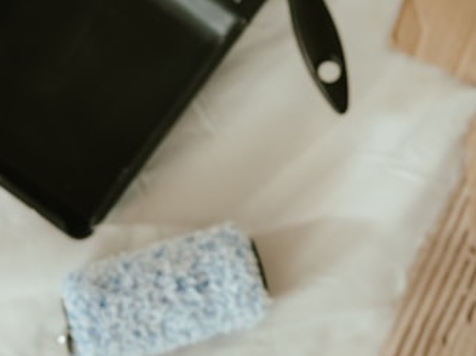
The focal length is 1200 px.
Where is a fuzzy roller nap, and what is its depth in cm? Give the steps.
Position in the image: (164, 296)
Opposite edges: (70, 326), (261, 268)
Span in pixels = √((261 − 70)² + (326 − 268)²) = 200 px
Actual span ≈ 10.4 cm
Depth = focal length × actual span / span in pixels = 1200 × 10.4 / 200 = 62.4 cm
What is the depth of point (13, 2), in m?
0.67
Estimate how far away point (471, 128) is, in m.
0.66
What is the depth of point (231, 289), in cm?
62.9
